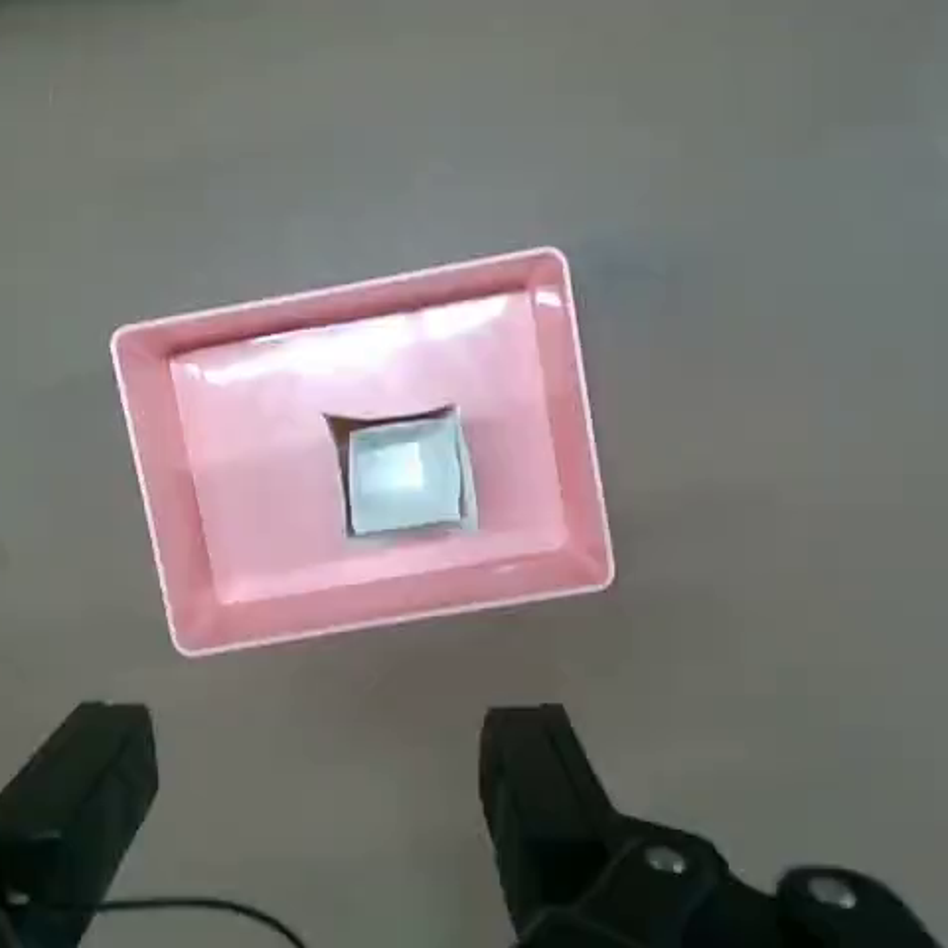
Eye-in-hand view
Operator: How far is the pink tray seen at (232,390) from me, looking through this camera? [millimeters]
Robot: About 630 millimeters.
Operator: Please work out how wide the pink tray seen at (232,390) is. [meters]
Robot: About 0.321 meters.
